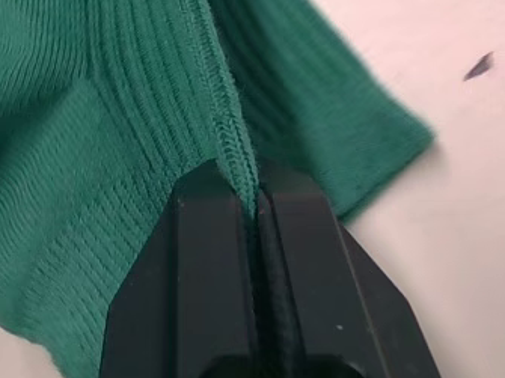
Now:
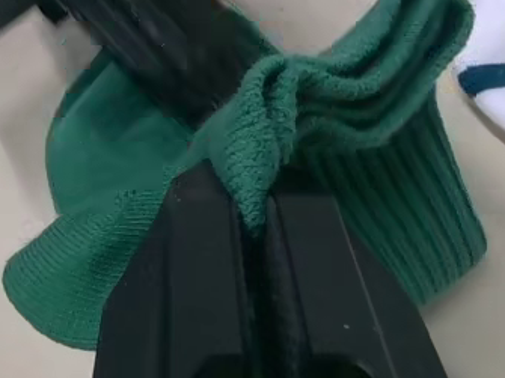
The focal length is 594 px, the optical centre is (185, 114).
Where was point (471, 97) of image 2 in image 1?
out of view
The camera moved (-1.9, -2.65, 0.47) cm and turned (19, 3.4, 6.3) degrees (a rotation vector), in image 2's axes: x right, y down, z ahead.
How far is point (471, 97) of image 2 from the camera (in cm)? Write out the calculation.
In image 1: out of view, so can't triangulate
Estimated depth ≈ 16.4 cm
